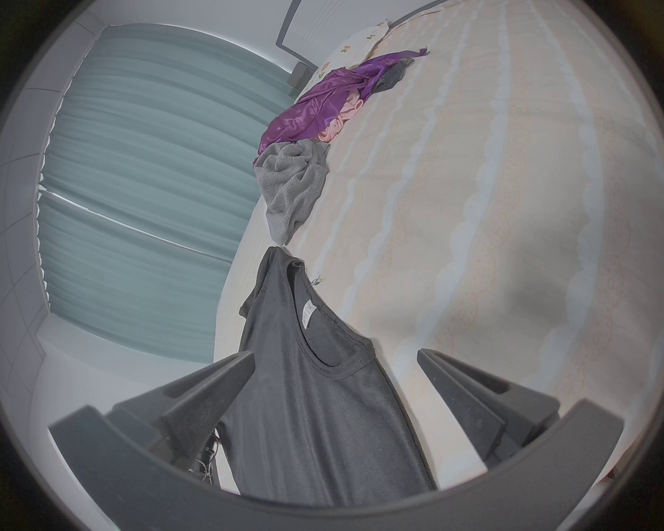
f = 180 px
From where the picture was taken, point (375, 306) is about 14.9 cm away.
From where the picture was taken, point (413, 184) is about 14.9 cm away.
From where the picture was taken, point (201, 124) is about 91.3 cm away.
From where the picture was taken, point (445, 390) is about 6.0 cm away.
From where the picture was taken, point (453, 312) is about 9.8 cm away.
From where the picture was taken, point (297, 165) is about 28.5 cm away.
